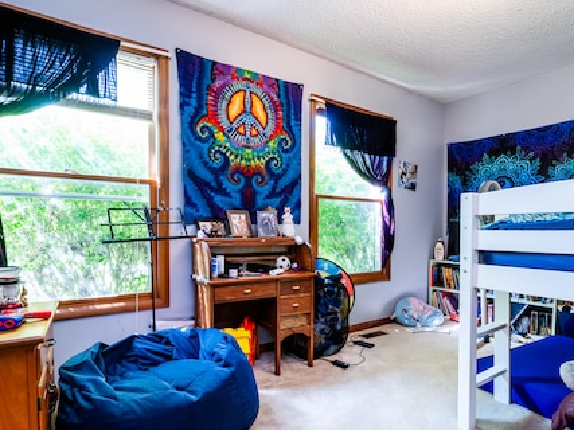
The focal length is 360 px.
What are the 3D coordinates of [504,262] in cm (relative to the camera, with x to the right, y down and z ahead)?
(103, 23, 160)

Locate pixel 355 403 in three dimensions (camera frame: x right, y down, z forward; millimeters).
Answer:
(404, 1100, 2015)

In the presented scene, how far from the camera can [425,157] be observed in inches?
163

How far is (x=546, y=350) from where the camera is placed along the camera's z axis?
236 cm

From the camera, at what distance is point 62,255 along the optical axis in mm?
2386

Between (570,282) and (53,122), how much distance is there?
112 inches

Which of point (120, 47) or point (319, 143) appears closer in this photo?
point (120, 47)

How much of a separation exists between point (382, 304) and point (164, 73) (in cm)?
287

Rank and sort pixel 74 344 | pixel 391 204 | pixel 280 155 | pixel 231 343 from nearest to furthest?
pixel 231 343
pixel 74 344
pixel 280 155
pixel 391 204

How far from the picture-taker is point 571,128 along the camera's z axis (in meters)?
3.15

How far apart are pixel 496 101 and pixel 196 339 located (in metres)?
3.76

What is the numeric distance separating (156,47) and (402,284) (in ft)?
10.3

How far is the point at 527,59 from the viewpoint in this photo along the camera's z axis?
313cm

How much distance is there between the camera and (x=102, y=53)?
7.98 feet

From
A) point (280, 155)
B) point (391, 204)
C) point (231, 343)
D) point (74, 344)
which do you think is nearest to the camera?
point (231, 343)

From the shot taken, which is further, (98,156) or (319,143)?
(319,143)

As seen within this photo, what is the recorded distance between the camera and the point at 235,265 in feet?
9.24

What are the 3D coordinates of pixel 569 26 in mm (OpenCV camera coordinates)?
(2108, -1400, 2595)

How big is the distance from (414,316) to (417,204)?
1.26 m

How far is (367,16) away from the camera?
266 centimetres

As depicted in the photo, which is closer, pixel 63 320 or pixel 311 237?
pixel 63 320

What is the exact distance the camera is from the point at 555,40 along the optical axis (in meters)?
2.81

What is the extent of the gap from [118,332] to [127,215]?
766 millimetres
